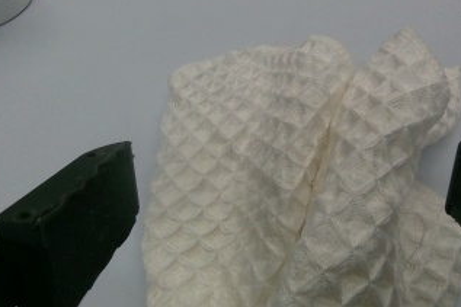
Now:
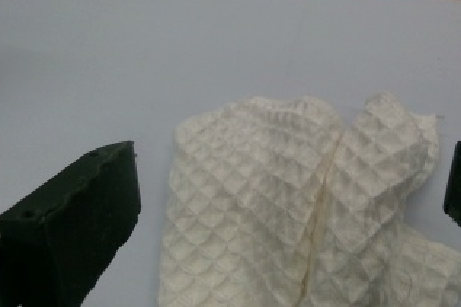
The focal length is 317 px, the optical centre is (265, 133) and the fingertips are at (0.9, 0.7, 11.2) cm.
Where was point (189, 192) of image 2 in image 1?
[182, 136]
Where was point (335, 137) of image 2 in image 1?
[344, 79]
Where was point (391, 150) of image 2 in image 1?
[409, 88]
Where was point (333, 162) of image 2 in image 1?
[341, 103]
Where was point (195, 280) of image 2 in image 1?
[183, 227]
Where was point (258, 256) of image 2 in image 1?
[251, 205]
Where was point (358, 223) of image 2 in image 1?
[366, 162]
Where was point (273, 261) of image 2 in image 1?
[268, 208]
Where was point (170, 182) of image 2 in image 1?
[163, 126]
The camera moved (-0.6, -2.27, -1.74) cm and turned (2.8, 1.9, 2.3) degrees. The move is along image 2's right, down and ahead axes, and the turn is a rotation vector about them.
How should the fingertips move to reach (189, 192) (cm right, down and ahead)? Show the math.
Match in image 1: (182, 136)
Lens distortion: small
With the camera's turn undone = (182, 136) rotated by (-2.8, -1.9, -2.3) degrees = (171, 155)
Shift in y = 155 - 192 = -37 px
Pixels from centre = 155 - 133 = 22 px
Depth = (focal length * move down - pixels from centre * move ahead) / shift = (317 * (-2.27) - 22 * (-1.74)) / (-37) = (-719.59 - (-38.28)) / (-37) = -681.31 / (-37) = 18.4 cm
Right of the camera = (x - centre x) * depth / focal length = (189 - 265) * 18.4 / 317 = -4.4 cm
Down from the camera = (y - centre y) * depth / focal length = (192 - 133) * 18.4 / 317 = 3.4 cm
Offset = (right, down, depth) - fingertips = (-4.4, 3.4, 18.4) - (0.9, 0.7, 11.2) = (-5.3, 2.7, 7.2) cm
Between the fingers? no
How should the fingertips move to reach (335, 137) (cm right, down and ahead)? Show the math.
Match in image 1: (344, 79)
Lens distortion: small
With the camera's turn undone = (344, 79) rotated by (-2.8, -1.9, -2.3) degrees = (331, 92)
Shift in y = 92 - 137 = -45 px
Pixels from centre = 92 - 133 = -41 px
Depth = (focal length * move down - pixels from centre * move ahead) / shift = (317 * (-2.27) - (-41) * (-1.74)) / (-45) = (-719.59 - 71.34) / (-45) = -790.93 / (-45) = 17.6 cm
Right of the camera = (x - centre x) * depth / focal length = (335 - 265) * 17.6 / 317 = 3.9 cm
Down from the camera = (y - centre y) * depth / focal length = (137 - 133) * 17.6 / 317 = 0.2 cm
Offset = (right, down, depth) - fingertips = (3.9, 0.2, 17.6) - (0.9, 0.7, 11.2) = (3.0, -0.5, 6.4) cm
Between the fingers? no
